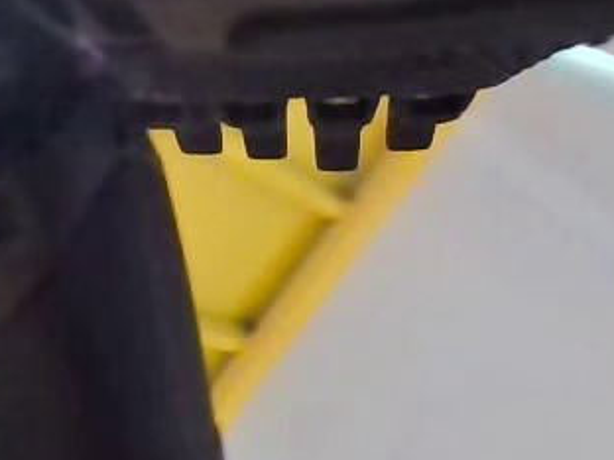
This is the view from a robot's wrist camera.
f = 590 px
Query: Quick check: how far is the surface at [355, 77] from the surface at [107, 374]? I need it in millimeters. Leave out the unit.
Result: 41
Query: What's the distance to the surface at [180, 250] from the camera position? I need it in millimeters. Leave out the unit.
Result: 72
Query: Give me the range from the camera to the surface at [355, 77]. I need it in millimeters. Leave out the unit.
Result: 67
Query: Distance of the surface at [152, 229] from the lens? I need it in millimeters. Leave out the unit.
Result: 61
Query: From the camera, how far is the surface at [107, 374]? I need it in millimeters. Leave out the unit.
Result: 57
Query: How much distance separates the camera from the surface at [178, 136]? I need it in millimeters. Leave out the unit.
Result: 124
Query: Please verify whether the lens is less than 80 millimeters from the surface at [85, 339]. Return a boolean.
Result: true
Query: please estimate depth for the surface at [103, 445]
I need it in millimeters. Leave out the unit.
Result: 59
